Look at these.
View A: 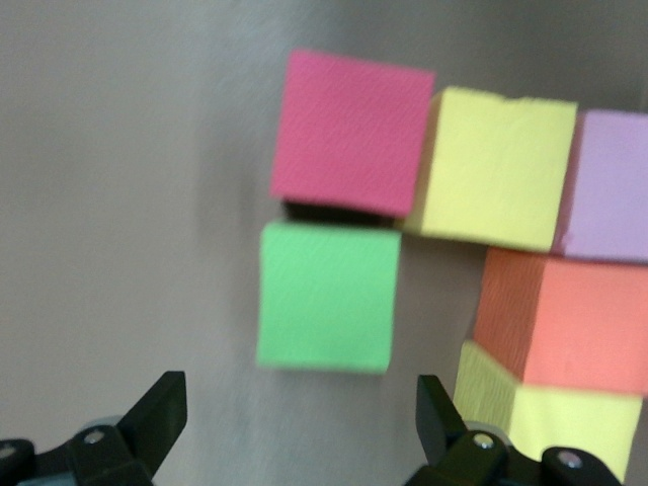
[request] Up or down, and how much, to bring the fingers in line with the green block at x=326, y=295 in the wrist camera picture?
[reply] Nudge it 1.6 inches up.
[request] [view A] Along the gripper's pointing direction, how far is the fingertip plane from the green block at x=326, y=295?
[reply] Approximately 0.3 inches.
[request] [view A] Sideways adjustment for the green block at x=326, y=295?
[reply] 0.4 inches to the right, approximately.
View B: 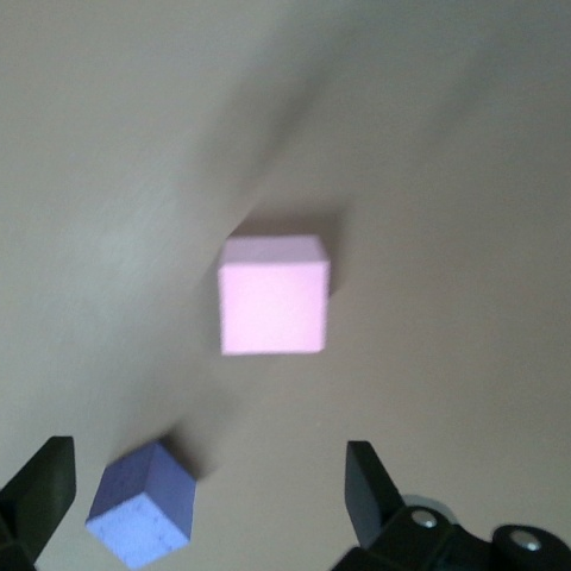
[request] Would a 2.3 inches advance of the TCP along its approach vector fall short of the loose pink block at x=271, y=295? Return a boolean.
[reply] true
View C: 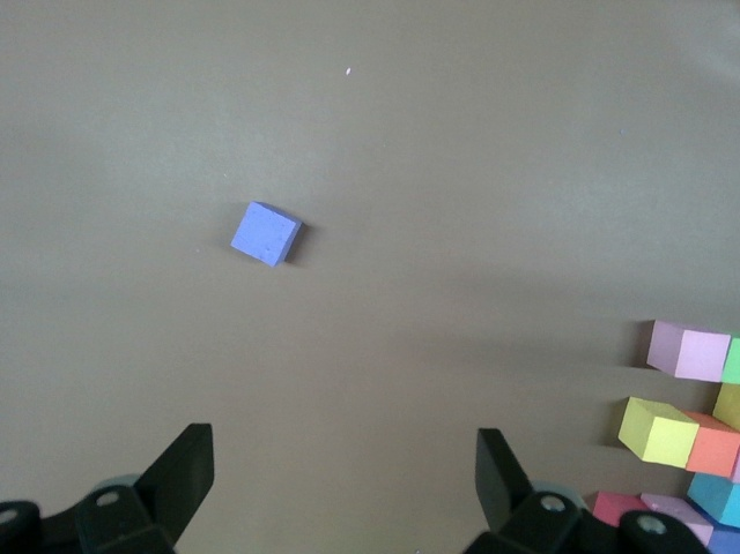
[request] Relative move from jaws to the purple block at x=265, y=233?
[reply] 4.7 inches to the left, 3.4 inches up and 15.1 inches forward to get there.
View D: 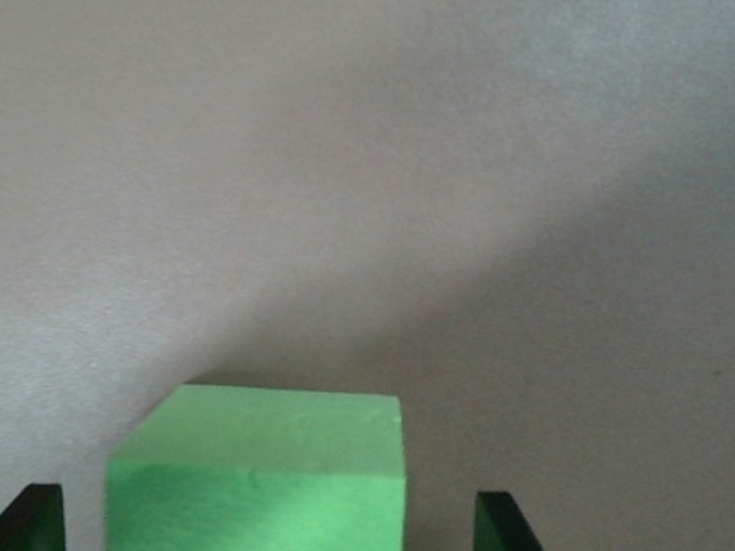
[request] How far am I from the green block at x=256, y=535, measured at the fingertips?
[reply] Something like 1.2 inches.
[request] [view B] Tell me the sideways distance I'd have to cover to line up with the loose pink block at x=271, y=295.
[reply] I'd say 1.1 inches to the right.
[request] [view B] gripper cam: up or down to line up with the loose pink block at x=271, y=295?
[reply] Head up to aim at the loose pink block at x=271, y=295.
